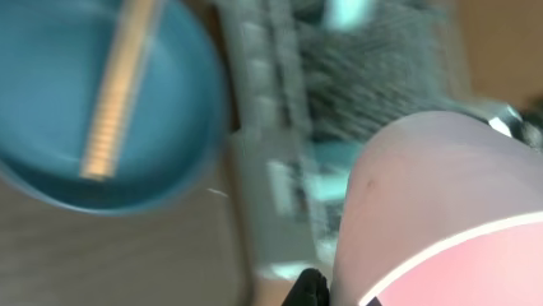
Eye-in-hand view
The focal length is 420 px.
The front-to-back separation from the spot at x=28, y=148 back to the spot at x=333, y=102 is 10.2 inches.
The camera is separated from the spot at x=216, y=94 by 16.1 inches.
The camera sees the spot at x=152, y=219 at a depth of 15.9 inches.
Of the spot at x=88, y=110 and the spot at x=289, y=212, the more remote from the camera is the spot at x=289, y=212.
The distance between the lens and the spot at x=168, y=284 is 16.1 inches.
